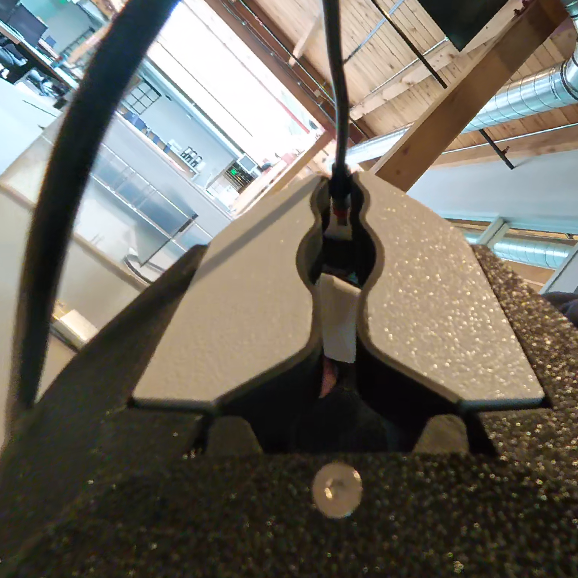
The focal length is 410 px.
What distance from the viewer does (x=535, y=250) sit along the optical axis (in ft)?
11.92

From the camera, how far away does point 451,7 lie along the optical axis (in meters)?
1.88

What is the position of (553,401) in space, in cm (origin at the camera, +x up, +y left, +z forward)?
(-1.7, -4.1, 6.2)

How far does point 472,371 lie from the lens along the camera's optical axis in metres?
0.07

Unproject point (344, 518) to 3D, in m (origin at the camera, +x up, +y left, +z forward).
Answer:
(-0.025, -0.007, 0.052)

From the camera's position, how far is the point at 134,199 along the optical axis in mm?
385

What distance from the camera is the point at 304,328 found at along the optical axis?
77mm

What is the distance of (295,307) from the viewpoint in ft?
0.26

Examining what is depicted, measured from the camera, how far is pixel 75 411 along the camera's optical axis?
0.231 ft

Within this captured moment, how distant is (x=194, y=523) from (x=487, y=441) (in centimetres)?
3.9

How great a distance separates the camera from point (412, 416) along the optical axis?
0.236 feet

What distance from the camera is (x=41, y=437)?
6.8cm

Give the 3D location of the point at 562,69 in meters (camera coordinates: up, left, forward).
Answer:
(1.204, -1.505, 1.881)
